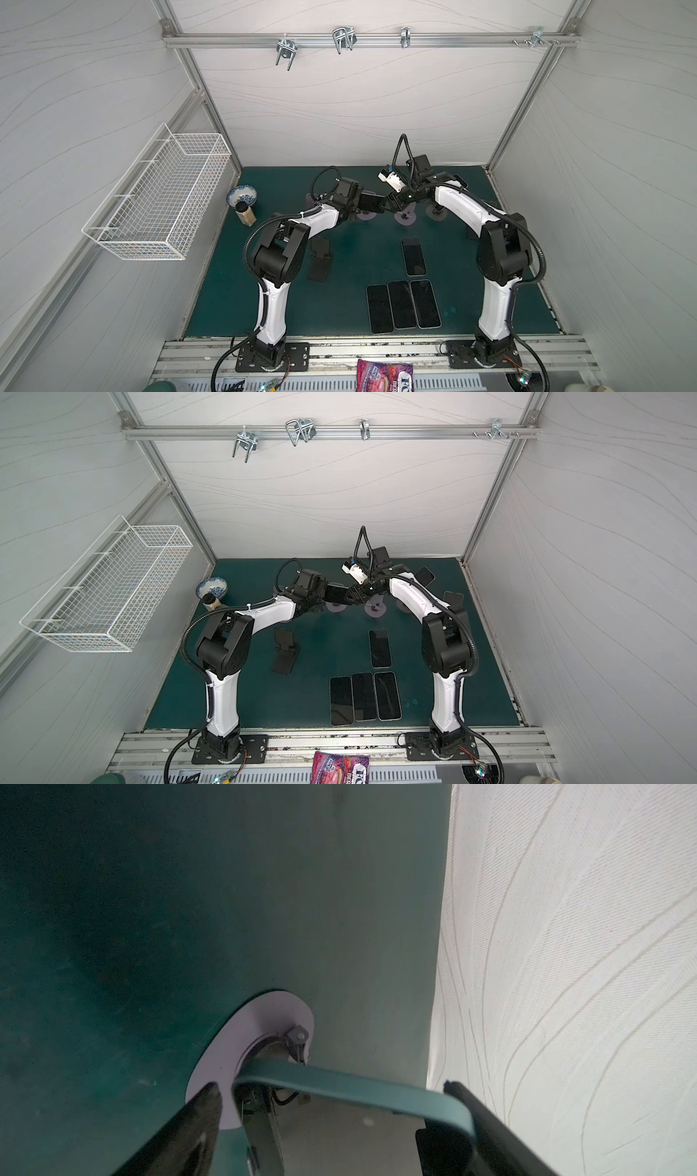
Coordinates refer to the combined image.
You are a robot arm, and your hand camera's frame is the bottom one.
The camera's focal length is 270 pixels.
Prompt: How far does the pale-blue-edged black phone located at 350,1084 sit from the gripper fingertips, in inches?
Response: 1.2 inches

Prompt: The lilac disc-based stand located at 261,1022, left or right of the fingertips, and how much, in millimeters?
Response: 39 millimeters to the left

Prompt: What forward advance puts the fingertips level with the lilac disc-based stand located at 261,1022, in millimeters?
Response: 58 millimeters

